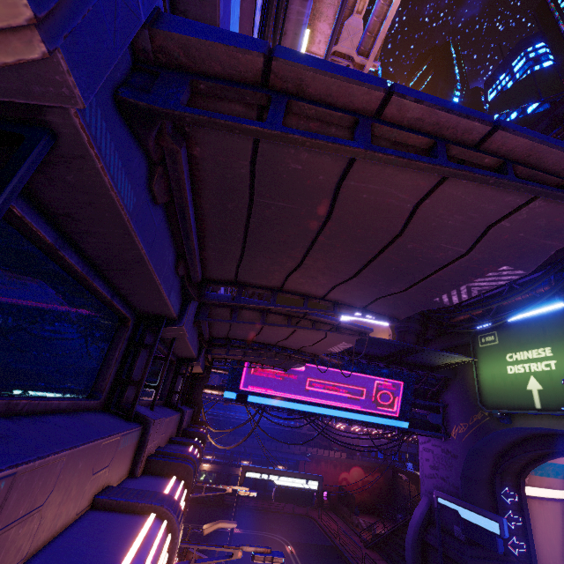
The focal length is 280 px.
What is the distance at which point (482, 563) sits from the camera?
1792 cm

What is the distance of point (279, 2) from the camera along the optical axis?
152 inches

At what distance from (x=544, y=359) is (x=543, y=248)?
1842 cm

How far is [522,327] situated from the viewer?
17766mm

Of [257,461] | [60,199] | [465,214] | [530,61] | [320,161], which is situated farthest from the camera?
[530,61]

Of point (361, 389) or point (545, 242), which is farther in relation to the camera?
point (361, 389)

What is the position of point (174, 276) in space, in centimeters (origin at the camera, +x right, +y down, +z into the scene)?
(-156, -8, 412)

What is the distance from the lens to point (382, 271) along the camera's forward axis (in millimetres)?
4188

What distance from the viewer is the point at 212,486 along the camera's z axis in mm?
10609

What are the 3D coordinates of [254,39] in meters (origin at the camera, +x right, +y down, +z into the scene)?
(-0.18, -1.59, 1.85)

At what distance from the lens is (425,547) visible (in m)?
21.3

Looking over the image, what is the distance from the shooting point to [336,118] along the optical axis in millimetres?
2098

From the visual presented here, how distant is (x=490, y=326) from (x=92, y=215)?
76.0 ft

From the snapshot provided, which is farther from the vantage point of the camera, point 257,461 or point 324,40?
point 257,461

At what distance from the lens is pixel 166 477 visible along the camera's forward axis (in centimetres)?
430

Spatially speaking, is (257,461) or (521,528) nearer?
(521,528)

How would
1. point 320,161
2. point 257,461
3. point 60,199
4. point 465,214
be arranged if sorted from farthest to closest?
1. point 257,461
2. point 465,214
3. point 320,161
4. point 60,199

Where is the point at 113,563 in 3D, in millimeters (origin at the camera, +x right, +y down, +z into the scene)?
(-1207, 2014, 2018)

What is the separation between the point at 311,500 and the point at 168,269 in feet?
65.0

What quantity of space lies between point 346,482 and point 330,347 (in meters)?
40.6

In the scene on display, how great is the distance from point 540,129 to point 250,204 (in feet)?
159

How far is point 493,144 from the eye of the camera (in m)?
2.18

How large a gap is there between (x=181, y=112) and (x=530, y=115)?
315 ft
